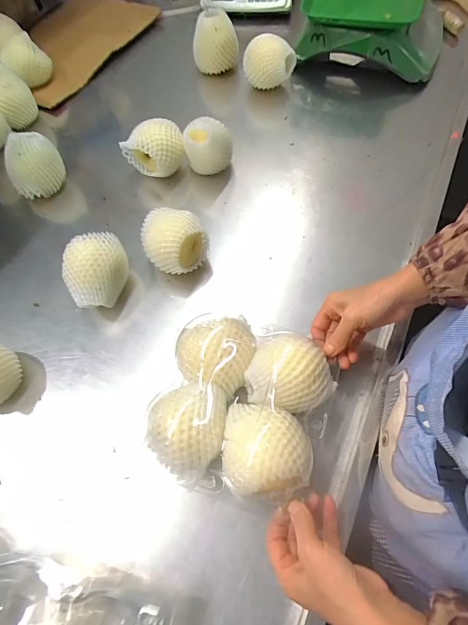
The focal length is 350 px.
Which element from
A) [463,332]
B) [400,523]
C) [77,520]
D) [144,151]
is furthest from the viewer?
[144,151]

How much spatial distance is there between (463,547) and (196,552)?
252 millimetres

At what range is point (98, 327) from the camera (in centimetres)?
50.2

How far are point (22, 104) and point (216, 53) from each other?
0.401 m

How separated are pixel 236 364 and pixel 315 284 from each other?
0.211 m

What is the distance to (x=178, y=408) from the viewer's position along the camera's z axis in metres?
0.363

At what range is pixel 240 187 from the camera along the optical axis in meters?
0.619

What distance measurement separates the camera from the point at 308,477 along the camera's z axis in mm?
345

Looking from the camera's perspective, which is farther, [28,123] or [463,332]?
[28,123]

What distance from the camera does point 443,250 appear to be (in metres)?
0.352

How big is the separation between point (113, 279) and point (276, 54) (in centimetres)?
55.0

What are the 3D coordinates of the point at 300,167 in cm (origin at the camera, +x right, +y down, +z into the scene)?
(12.0, -26.2, 63.0)

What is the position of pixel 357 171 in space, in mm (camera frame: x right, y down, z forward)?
(221, -251, 623)

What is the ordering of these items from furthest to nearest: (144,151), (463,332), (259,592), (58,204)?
(58,204) → (144,151) → (259,592) → (463,332)

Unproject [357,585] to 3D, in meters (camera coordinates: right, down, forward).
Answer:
(0.093, 0.207, 0.265)

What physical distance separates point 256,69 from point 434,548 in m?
0.803

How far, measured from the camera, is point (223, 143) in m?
0.581

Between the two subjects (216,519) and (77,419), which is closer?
(216,519)

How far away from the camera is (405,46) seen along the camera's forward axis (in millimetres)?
691

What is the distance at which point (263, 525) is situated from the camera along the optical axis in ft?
1.258

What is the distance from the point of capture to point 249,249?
0.557 m

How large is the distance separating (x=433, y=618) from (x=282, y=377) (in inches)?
8.17

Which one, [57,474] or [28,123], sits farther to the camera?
[28,123]
